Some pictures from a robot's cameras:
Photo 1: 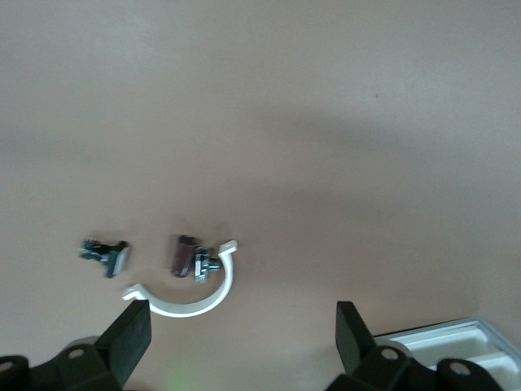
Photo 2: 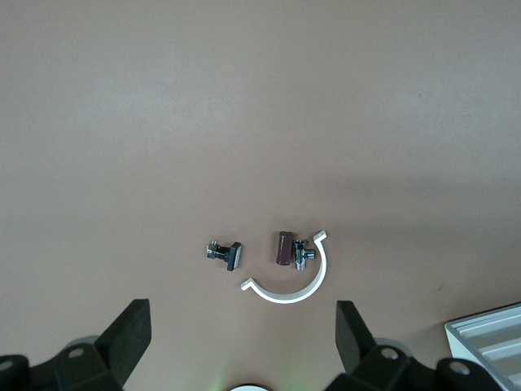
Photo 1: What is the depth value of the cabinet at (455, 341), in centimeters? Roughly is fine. 63 cm
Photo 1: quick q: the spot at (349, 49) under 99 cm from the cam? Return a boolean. true
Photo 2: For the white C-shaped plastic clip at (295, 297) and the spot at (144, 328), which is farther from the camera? the white C-shaped plastic clip at (295, 297)
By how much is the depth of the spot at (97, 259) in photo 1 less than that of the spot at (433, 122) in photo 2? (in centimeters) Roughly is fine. 10 cm
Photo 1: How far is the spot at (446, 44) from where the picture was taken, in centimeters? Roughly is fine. 44 cm
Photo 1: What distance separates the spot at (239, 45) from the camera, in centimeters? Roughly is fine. 41 cm
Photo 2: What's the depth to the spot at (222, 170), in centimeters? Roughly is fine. 60 cm
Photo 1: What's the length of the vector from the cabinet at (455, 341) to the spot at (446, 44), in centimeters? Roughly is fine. 56 cm
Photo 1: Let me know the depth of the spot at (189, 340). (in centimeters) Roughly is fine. 57 cm
